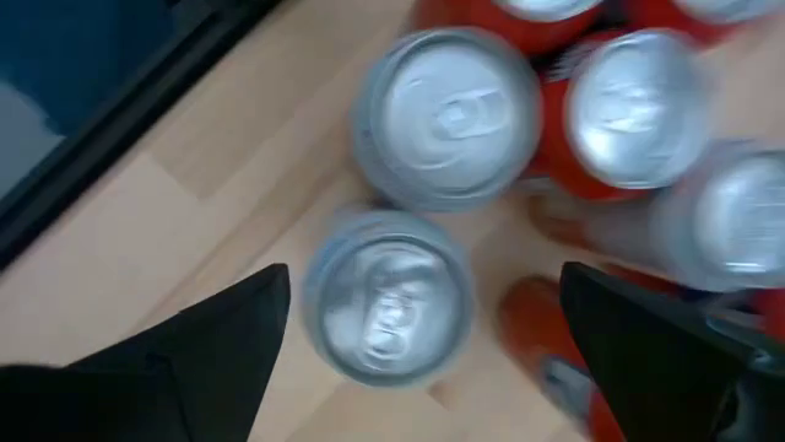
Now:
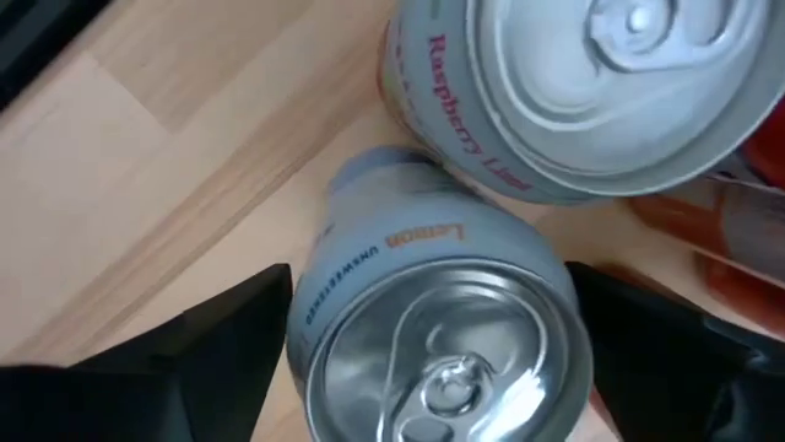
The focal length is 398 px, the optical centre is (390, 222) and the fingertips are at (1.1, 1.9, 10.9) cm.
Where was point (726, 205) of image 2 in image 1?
[582, 215]
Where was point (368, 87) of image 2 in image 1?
[341, 163]
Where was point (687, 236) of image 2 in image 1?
[571, 242]
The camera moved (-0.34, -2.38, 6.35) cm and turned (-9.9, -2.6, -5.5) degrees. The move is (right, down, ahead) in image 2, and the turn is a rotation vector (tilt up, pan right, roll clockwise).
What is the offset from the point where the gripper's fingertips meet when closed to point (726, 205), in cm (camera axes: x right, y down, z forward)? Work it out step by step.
Same point in image 1: (582, 215)
Lens distortion: small
With the camera's turn undone = (582, 215) rotated by (9.9, 2.6, 5.5) degrees = (611, 165)
Parallax in x = 611 - 726 = -115 px
Pixels from centre = 611 - 390 = 221 px
Depth = (focal length × move right - pixels from centre × move ahead) / parallax = (398 × (-0.34) - 221 × 6.35) / (-115) = (-135.32 - 1403.35) / (-115) = -1538.67 / (-115) = 13.4 cm
Right of the camera ≈ 11.5 cm
Down from the camera ≈ -0.6 cm
From the fingertips = (right, down, depth) - fingertips = (11.5, -0.6, 13.4) - (1.1, 1.9, 10.9) = (10.4, -2.5, 2.5) cm
Between the fingers? no
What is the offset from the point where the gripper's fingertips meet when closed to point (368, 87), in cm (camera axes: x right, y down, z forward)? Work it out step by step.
Same point in image 1: (341, 163)
Lens distortion: small
With the camera's turn undone = (341, 163) rotated by (9.9, 2.6, 5.5) degrees = (367, 87)
Parallax in x = 367 - 368 = -1 px, too small to triangulate
Depth by eye ≈ 17.1 cm
Right of the camera = (x - centre x) × depth / focal length = (368 - 390) × 17.1 / 398 = -0.9 cm
Down from the camera = (y - centre y) × depth / focal length = (87 - 222) × 17.1 / 398 = -5.8 cm
From the fingertips = (right, down, depth) - fingertips = (-0.9, -5.8, 17.1) - (1.1, 1.9, 10.9) = (-2.0, -7.7, 6.2) cm
Between the fingers? no
